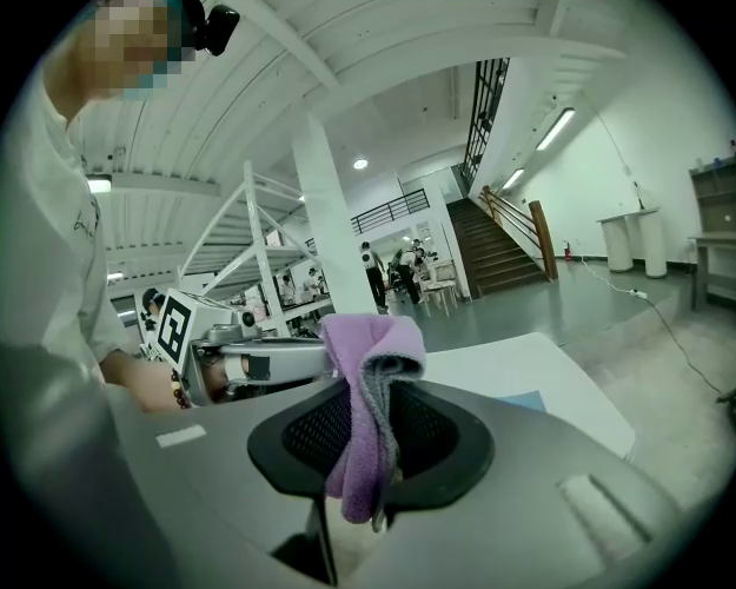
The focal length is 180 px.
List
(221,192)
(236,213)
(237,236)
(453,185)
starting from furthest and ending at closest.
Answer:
(453,185), (221,192), (237,236), (236,213)

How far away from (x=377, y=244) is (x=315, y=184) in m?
6.130

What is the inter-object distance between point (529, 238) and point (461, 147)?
6.115m

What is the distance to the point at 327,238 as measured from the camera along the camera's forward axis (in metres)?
1.215

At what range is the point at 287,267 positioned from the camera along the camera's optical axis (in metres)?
1.607

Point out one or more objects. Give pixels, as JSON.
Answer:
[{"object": "notebook", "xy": [524, 401]}, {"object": "purple cloth", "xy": [368, 405]}]

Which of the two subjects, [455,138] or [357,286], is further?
[455,138]

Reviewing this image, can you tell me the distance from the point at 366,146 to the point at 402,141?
1383mm

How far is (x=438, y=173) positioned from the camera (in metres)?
6.721

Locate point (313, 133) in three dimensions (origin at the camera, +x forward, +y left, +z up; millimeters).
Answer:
(1130, 457, 1326)

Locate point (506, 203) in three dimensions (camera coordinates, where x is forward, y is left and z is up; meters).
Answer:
(2.985, -3.011, 1.970)

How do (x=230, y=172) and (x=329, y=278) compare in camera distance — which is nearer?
(x=329, y=278)

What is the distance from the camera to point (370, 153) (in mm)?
5653

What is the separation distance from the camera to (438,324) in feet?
7.470

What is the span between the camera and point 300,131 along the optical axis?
1.133m

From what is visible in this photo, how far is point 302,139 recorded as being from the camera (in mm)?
1141

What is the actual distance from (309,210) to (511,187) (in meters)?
6.048

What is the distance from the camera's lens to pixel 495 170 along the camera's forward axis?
3084 millimetres
